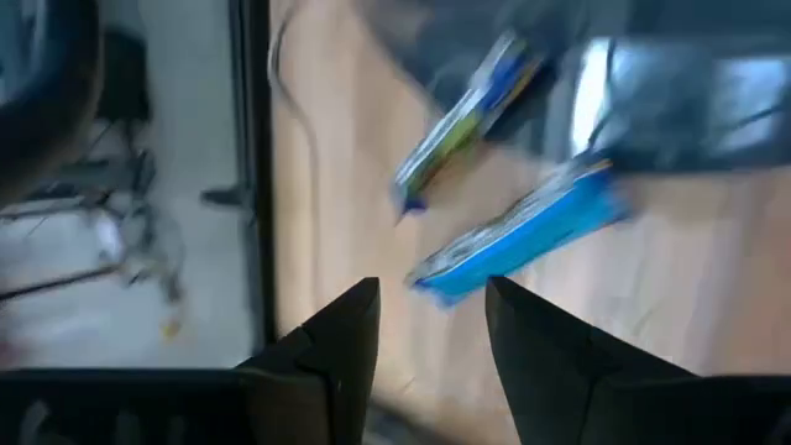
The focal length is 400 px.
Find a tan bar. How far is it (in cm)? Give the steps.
Pixel: (469, 118)
Opposite edges: (400, 209), (527, 43)
Apparent span = √((527 − 400)² + (209 − 43)²) = 209 px
Real span ≈ 12.8 cm
Distance from the camera = focal length × real span ÷ apparent span = 400 × 12.8 ÷ 209 = 24.5 cm
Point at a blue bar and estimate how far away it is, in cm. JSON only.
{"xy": [519, 231], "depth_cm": 21.0}
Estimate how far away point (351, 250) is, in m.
0.32
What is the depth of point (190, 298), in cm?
252.6
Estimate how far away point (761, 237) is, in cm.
16.7
